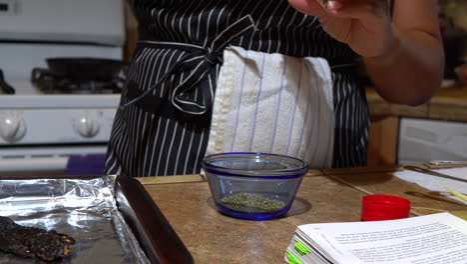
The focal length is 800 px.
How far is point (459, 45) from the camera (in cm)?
219.0
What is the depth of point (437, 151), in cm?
182.6
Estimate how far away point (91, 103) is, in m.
1.670
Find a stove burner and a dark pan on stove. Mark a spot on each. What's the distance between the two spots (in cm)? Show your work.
Stove burner: at (73, 85), depth ≈ 176.0 cm
Dark pan on stove: at (85, 68), depth ≈ 180.9 cm
Difference across the image ≈ 4.4 cm
Depth difference = 180.9 − 176.0 = 4.9 cm
Total distance = √(difference across the image² + depth difference²) = √(4.4² + 4.9²) = 6.6 cm
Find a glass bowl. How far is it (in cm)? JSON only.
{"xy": [253, 183], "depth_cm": 95.0}
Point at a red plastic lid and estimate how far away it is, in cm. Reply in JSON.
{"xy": [384, 207], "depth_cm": 91.8}
